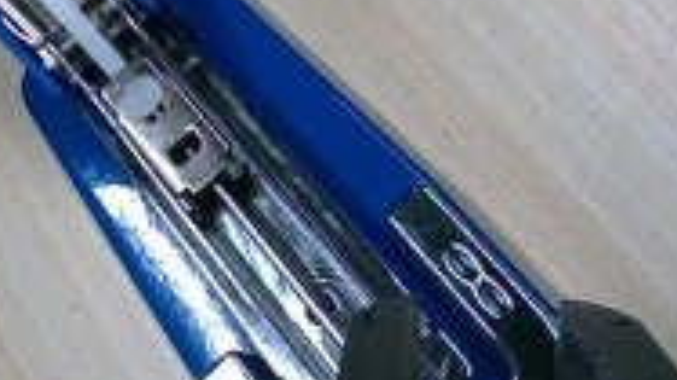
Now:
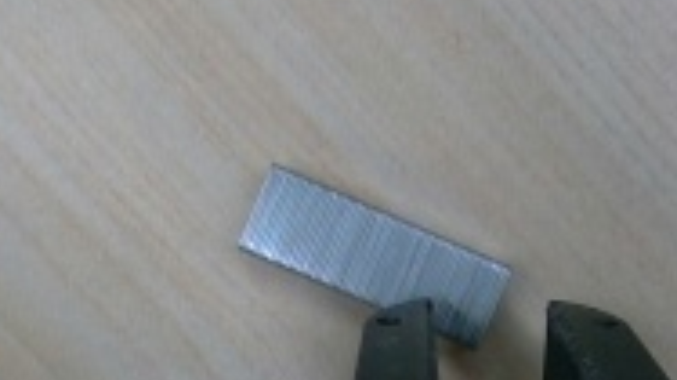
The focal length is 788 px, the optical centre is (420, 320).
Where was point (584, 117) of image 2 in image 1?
out of view
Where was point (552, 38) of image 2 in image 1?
out of view
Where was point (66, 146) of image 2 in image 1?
out of view
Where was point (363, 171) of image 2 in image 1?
out of view
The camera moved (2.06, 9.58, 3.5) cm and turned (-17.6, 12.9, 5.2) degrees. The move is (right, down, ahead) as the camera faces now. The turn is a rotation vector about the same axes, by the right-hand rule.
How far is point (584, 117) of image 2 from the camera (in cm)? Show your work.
In image 1: out of view, so can't triangulate
Depth ≈ 11.3 cm
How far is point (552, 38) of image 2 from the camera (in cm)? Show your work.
In image 1: out of view, so can't triangulate
Depth ≈ 11.2 cm
